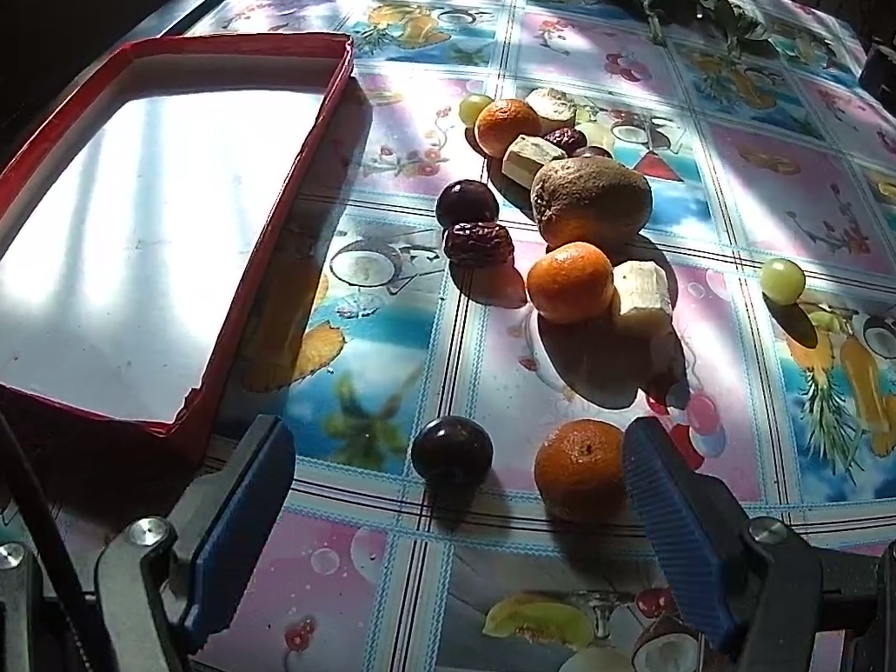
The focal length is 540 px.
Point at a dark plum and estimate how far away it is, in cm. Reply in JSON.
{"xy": [467, 203], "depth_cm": 25.3}
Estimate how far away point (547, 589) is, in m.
0.158
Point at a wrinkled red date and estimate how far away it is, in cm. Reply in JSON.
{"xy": [478, 245], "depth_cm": 24.0}
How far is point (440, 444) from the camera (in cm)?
17.5
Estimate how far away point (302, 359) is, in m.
0.216
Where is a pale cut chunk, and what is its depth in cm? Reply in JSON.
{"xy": [643, 289], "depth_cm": 21.7}
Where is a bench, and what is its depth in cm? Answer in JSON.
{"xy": [847, 197], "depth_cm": 31.7}
